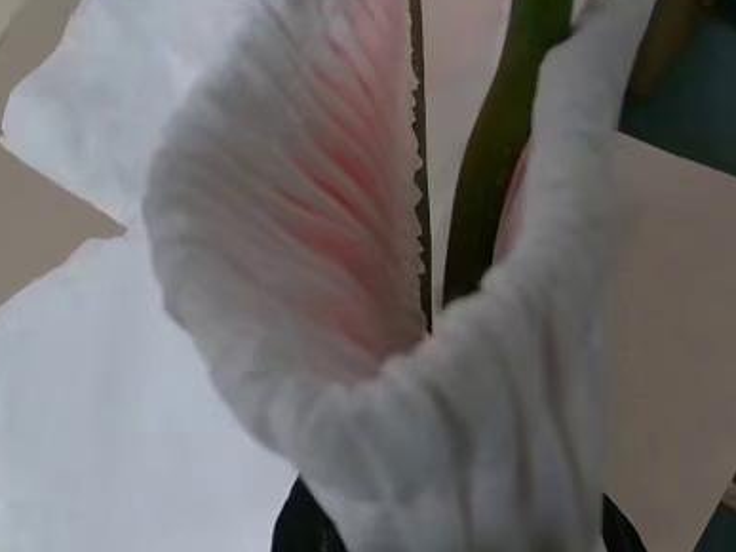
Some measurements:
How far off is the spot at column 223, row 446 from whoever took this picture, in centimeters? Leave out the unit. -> 28.0
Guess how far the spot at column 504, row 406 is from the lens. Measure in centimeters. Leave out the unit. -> 8.9
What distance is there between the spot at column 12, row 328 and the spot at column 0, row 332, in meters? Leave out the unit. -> 0.006
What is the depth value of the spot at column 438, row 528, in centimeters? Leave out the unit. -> 8.3
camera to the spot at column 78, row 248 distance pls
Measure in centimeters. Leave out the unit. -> 34.8
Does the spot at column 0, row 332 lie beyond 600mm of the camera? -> No
